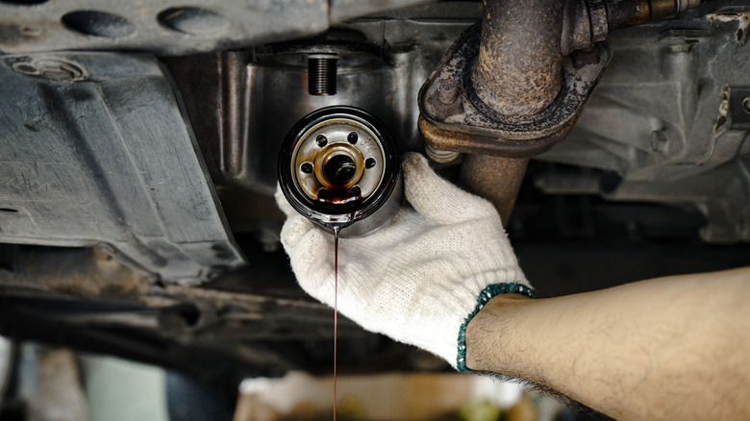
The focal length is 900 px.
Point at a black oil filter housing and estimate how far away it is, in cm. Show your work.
Pixel: (341, 170)
Edges: (302, 118), (383, 224)
Size in the image = sqrt((383 - 302)^2 + (224 - 118)^2) = 133 px
Actual size ≈ 7.7 cm
Depth = focal length * actual size / size in the image = 900 * 7.7 / 133 = 52.1 cm
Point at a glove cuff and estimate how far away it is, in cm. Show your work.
Pixel: (479, 306)
Edges: (456, 368), (512, 283)
Size in the image = sqrt((512 - 456)^2 + (368 - 283)^2) = 102 px
Actual size ≈ 6.0 cm
Depth = focal length * actual size / size in the image = 900 * 6.0 / 102 = 52.9 cm
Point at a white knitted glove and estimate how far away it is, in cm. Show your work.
Pixel: (412, 264)
Edges: (291, 262), (522, 272)
Size in the image = sqrt((522 - 291)^2 + (272 - 262)^2) = 231 px
Actual size ≈ 14.2 cm
Depth = focal length * actual size / size in the image = 900 * 14.2 / 231 = 55.3 cm
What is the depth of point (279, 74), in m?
0.531
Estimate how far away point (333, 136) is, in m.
0.517
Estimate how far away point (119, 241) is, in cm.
55.9
